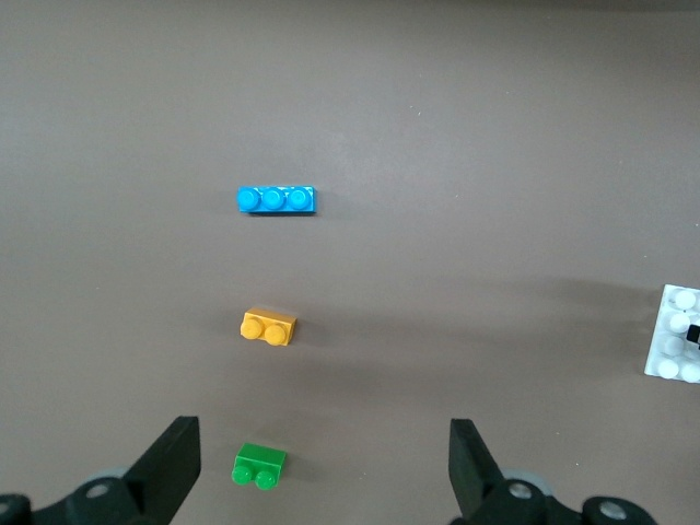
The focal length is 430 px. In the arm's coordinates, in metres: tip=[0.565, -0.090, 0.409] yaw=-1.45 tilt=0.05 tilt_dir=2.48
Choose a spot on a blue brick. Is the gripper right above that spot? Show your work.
Blue brick: pixel (256, 199)
Where the gripper would land: (356, 275)
Gap right in the picture ≈ -0.121 m
Gap up in the picture ≈ 0.102 m
Picture right, in the arm's axes = (cos(yaw), sin(yaw)) = (cos(-1.45), sin(-1.45)) = (0.121, -0.993)
Picture up, in the arm's axes = (-sin(yaw), cos(yaw)) = (0.993, 0.121)
Move = gap right · picture right + gap up · picture up = -0.121 · (0.121, -0.993) + 0.102 · (0.993, 0.121) = (0.087, 0.132) m
Target = tip + move = (0.565, -0.090) + (0.087, 0.132) = (0.652, 0.042) m
Length of the move = √(0.087² + 0.132²) = 0.158 m
Lined up (within 0.02 m)? 0.158 ≥ 0.02, so no
